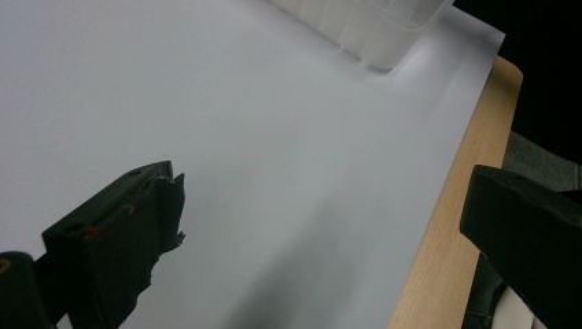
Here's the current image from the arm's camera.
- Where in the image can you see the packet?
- I can't spot any packet.
